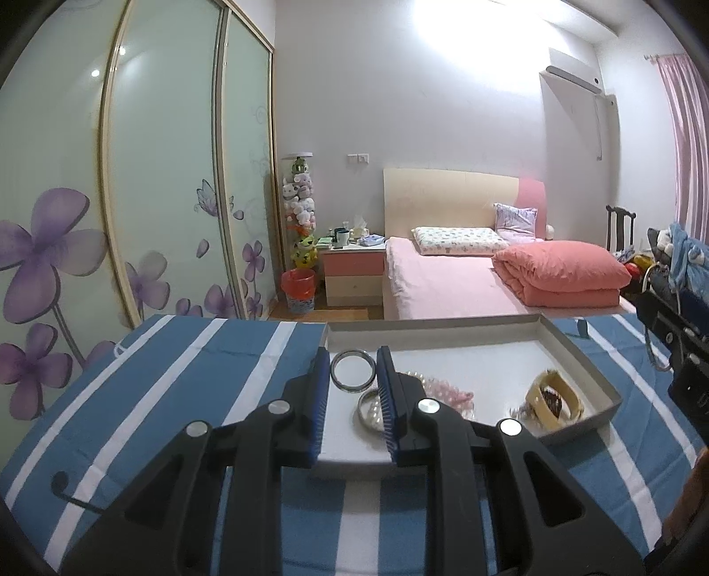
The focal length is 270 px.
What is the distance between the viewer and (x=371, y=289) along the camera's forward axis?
1998 mm

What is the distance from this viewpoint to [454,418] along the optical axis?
0.071 m

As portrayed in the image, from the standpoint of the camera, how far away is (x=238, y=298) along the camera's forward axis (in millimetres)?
1521

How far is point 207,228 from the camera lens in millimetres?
1215

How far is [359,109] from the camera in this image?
71.85 inches

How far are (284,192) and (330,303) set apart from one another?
3.000ft

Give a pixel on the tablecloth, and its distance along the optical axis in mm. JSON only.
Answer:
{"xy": [169, 372], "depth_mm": 296}

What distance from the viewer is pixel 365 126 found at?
187.7cm

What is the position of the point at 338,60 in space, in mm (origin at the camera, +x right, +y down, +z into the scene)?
(-124, -1880, 1657)

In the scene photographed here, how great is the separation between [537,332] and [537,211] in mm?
2181

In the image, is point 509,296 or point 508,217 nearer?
point 509,296

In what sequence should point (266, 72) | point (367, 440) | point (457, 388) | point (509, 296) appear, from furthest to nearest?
1. point (266, 72)
2. point (509, 296)
3. point (457, 388)
4. point (367, 440)

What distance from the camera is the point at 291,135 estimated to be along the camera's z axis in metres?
1.926

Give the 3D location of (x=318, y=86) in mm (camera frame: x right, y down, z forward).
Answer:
(-285, -1652, 1756)

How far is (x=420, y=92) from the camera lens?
1732mm

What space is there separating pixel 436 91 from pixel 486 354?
2246 mm

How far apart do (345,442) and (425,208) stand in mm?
2047

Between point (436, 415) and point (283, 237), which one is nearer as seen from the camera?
point (436, 415)

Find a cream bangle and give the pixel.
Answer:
(553, 401)

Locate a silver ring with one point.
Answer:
(352, 375)
